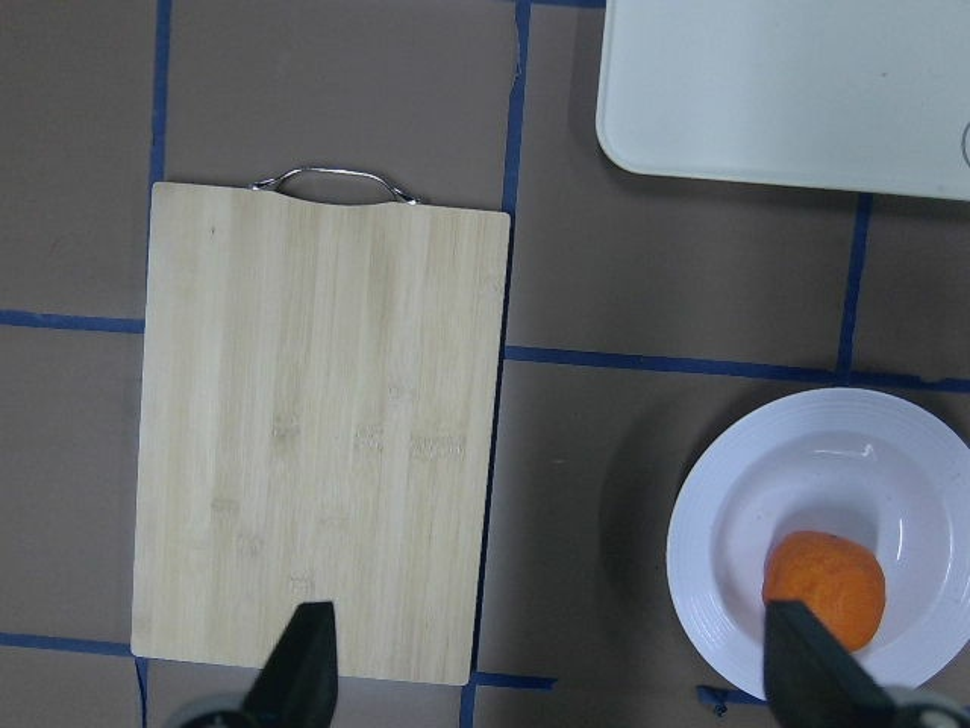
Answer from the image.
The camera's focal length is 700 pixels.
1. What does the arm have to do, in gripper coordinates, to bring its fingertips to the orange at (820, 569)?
0.197 m right / 0.100 m down / 0.272 m forward
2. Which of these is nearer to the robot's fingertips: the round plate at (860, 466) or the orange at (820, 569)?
The orange
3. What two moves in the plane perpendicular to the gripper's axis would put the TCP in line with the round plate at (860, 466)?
0.244 m right / 0.046 m down
